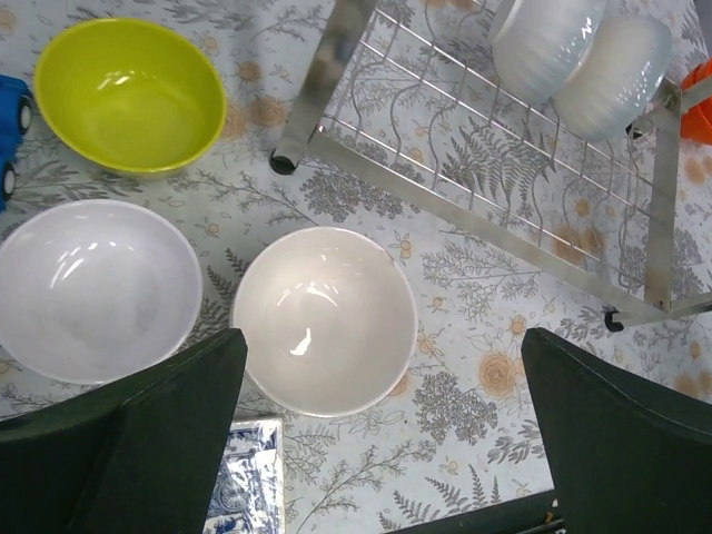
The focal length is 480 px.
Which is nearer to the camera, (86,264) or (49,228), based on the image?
(49,228)

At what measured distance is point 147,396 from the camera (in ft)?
0.301

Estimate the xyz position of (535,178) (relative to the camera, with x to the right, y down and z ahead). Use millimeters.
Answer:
(196, -96, 506)

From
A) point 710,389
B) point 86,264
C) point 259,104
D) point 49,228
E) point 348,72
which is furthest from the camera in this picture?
point 710,389

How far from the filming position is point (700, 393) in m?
0.517

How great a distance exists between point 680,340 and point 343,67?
49.8 cm

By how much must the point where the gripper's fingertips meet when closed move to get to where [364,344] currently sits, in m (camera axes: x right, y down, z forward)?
(-0.003, 0.036, 0.198)

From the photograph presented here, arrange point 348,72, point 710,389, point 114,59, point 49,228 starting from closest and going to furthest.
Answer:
point 49,228 < point 114,59 < point 348,72 < point 710,389

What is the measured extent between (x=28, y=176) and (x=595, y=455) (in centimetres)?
38.0

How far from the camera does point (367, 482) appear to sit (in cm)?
36.7

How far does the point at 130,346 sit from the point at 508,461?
320 millimetres

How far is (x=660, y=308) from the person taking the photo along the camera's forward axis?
0.431 meters

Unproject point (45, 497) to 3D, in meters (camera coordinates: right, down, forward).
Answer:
(-0.041, 0.030, 0.065)

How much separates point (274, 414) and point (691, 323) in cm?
50.0

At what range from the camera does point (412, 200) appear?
380 mm

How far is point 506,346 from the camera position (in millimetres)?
441

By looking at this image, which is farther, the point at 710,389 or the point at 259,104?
the point at 710,389

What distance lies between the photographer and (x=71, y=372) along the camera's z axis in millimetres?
286

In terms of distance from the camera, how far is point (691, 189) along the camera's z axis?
601 mm

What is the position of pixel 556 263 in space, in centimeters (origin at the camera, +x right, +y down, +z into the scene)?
(18.0, -0.4, 41.5)

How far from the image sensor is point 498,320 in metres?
0.445

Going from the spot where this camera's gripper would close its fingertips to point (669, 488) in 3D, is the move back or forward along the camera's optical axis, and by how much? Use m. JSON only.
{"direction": "back", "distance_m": 0.080}

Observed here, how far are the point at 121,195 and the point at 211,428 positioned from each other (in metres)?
0.286

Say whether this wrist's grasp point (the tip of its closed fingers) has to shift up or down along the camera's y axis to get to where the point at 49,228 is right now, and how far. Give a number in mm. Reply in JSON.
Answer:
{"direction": "up", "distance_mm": 43}

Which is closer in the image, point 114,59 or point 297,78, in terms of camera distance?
point 114,59

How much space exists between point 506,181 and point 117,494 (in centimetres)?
47.2

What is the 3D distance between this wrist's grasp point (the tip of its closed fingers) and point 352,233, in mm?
165
